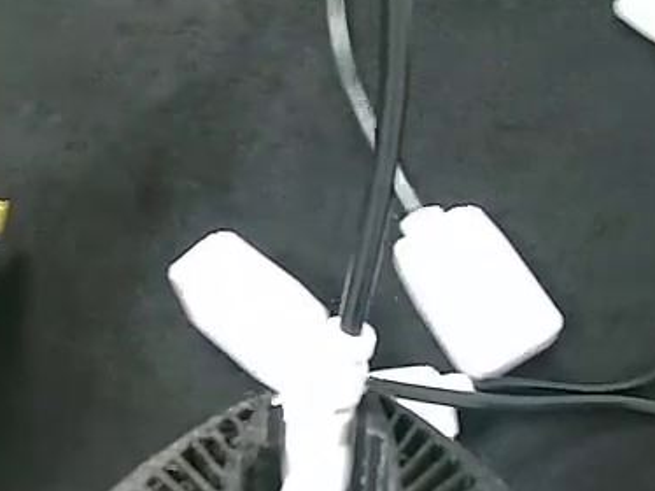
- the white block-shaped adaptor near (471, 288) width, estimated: 34 mm
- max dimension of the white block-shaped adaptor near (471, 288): 57 mm
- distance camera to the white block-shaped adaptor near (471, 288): 235 mm
